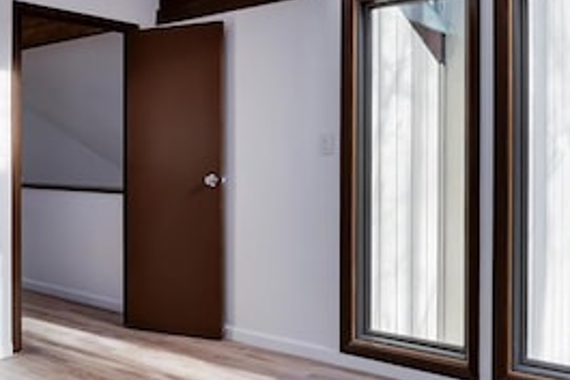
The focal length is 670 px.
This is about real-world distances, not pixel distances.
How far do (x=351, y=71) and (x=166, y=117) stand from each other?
4.75ft

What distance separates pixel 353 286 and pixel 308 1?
1.60 meters

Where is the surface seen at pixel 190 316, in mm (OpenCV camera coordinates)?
(-568, 780, 4337)

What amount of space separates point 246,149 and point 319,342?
3.97ft

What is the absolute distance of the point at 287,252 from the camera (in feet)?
12.9

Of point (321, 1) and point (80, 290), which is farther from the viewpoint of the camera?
point (80, 290)

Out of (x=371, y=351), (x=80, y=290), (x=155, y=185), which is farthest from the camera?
(x=80, y=290)

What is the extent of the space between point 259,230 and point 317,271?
1.59 feet

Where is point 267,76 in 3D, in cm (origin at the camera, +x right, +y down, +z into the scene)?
(-9, -67, 396)

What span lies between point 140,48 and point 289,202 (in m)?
1.56

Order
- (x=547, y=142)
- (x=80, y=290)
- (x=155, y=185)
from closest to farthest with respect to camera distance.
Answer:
(x=547, y=142) → (x=155, y=185) → (x=80, y=290)

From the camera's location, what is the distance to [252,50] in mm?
4025

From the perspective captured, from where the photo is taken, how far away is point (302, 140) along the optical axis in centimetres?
381

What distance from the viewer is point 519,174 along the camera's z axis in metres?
3.00

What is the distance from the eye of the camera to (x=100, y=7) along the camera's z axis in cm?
435

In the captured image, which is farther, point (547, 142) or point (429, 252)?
point (429, 252)

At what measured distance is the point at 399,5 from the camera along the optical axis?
3481 millimetres

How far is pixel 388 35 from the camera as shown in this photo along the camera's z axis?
3561mm

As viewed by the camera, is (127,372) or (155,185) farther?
(155,185)

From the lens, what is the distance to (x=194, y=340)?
14.0ft

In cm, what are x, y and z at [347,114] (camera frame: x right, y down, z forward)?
(34, -40, 356)

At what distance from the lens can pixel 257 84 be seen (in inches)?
158

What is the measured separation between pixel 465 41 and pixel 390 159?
2.61 feet
